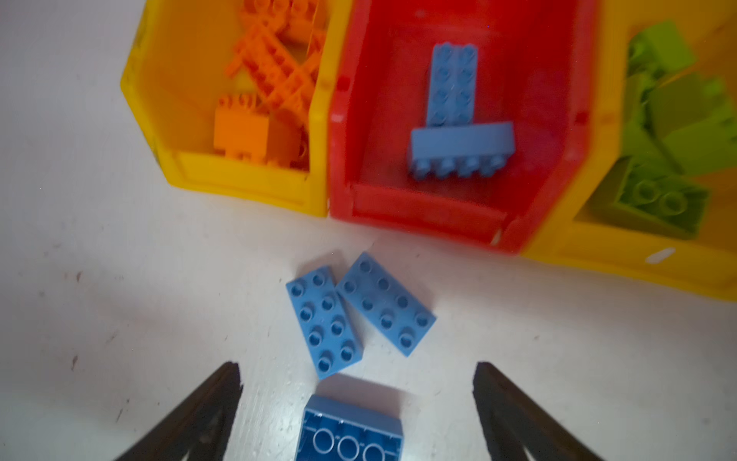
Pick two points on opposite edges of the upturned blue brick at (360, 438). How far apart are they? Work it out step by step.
Actual size ≈ 6.6 cm
Opposite edges: (301, 427), (402, 446)
Apparent size = √((402 - 301)² + (446 - 427)²) = 103 px
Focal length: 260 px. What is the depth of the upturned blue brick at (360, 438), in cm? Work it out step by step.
Distance = focal length · actual size / apparent size = 260 · 6.6 / 103 = 16.7 cm
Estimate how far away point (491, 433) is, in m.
0.086
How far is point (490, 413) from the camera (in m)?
0.086
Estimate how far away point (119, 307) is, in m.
0.209
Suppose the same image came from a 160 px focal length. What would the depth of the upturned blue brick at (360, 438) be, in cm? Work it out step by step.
Distance = focal length · actual size / apparent size = 160 · 6.6 / 103 = 10.3 cm
